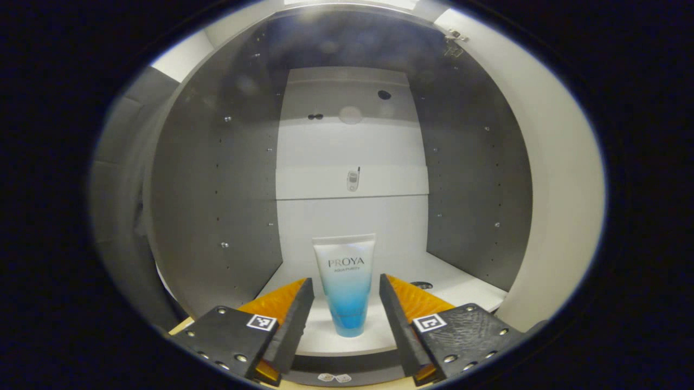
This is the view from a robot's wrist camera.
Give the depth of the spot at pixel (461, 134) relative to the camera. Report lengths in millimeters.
251 millimeters

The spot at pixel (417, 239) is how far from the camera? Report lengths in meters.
0.396 meters

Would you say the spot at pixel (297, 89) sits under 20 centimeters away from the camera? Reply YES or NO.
NO

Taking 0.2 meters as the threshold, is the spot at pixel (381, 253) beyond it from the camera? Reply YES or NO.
YES

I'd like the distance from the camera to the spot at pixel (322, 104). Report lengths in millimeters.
394 millimeters

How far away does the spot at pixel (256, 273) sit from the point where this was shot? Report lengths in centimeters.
22.6 centimeters

